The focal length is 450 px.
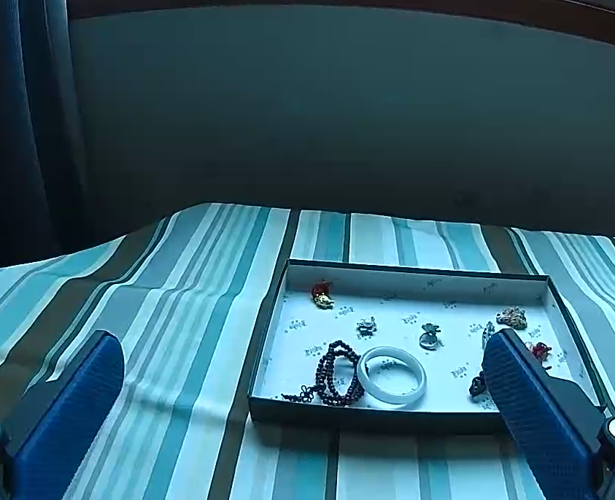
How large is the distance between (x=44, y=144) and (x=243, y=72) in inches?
17.73

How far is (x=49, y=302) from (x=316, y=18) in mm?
671

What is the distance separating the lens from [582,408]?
0.254 feet

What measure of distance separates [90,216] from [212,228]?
1.777ft

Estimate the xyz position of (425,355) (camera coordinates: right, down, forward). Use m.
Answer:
(0.123, 0.112, 0.450)

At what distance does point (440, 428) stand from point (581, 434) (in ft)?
1.044

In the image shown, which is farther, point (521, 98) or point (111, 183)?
point (111, 183)

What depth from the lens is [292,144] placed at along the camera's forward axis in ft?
3.006

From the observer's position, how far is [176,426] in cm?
37.0

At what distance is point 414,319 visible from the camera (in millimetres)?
499

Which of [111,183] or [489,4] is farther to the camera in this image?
[111,183]

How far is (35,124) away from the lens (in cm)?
77.6

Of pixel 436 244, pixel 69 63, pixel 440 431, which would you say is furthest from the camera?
pixel 69 63

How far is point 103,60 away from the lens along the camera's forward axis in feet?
2.759

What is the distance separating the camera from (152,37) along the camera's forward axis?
0.811m

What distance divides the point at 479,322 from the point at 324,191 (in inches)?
21.52

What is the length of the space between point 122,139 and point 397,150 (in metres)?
0.614

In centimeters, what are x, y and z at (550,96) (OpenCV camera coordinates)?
(51.0, -31.0, 80.0)

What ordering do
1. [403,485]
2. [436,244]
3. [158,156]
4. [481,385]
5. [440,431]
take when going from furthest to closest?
[158,156] → [436,244] → [481,385] → [440,431] → [403,485]

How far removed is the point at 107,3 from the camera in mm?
771

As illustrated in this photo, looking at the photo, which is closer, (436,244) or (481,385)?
(481,385)

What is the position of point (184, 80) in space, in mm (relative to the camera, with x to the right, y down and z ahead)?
(-256, -347, 859)

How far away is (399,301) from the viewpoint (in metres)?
0.525
